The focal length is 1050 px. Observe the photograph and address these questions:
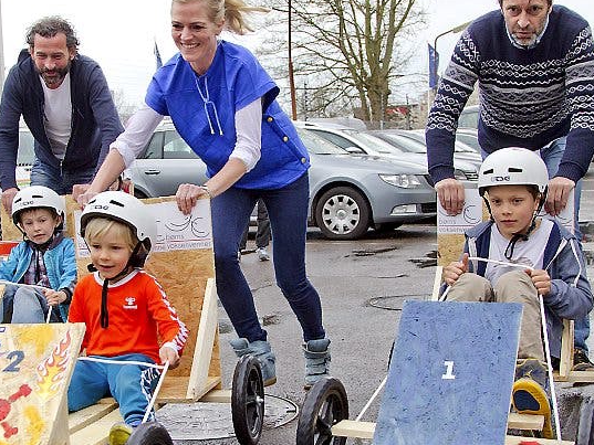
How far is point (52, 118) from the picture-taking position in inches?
239

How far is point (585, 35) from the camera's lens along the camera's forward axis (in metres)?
4.93

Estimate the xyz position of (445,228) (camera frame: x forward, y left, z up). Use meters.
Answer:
(5.27, -0.74, -0.03)

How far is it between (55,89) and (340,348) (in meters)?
2.49

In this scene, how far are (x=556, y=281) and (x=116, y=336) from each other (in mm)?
1895

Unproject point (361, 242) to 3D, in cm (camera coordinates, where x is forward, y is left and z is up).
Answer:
(1423, -87, -27)

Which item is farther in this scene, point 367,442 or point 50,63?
point 50,63

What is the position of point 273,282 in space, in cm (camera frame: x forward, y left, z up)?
(1040, 23, -59)

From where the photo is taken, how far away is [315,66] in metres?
42.1

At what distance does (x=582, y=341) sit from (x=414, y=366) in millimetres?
1467

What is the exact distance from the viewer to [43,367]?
3.82 m

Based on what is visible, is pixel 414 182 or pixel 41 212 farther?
pixel 414 182

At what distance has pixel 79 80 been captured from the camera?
596cm

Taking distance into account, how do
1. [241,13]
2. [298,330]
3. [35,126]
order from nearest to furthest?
1. [241,13]
2. [35,126]
3. [298,330]

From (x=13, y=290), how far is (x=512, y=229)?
2.54 m

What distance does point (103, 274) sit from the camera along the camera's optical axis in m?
4.57

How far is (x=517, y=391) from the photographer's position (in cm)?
413

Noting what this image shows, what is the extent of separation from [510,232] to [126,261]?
1701 mm

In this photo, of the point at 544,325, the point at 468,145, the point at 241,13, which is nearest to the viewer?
the point at 544,325

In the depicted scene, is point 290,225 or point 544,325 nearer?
point 544,325

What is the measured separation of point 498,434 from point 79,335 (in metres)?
1.56

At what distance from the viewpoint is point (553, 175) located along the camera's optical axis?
5.36 meters

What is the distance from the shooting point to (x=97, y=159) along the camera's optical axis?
6284 millimetres
